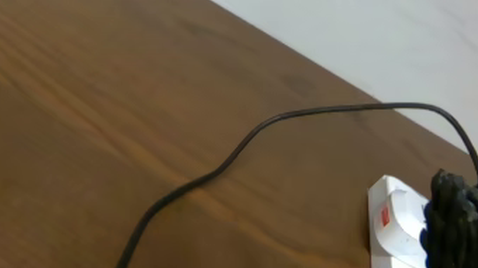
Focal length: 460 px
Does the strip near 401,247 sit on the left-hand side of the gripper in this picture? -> No.
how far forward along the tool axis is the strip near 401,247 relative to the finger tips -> About 17.8 cm.
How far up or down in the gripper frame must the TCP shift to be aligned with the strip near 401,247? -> 18.8 cm down.
